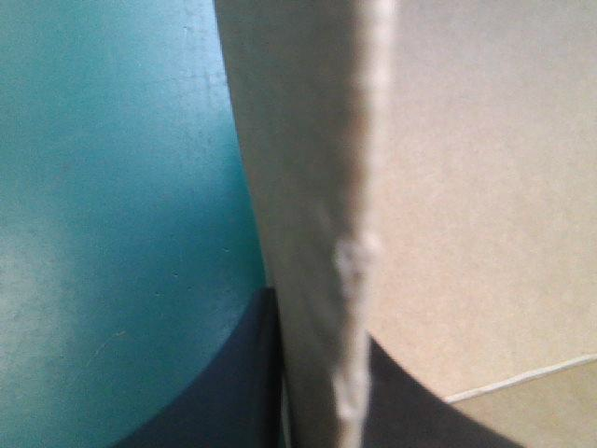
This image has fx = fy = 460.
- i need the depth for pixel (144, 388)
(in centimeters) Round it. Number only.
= 25
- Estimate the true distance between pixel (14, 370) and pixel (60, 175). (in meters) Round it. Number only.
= 0.10
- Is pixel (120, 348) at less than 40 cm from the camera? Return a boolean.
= true
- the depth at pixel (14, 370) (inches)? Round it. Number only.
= 9
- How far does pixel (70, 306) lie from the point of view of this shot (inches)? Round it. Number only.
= 10
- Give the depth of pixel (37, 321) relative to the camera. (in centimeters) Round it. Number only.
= 24
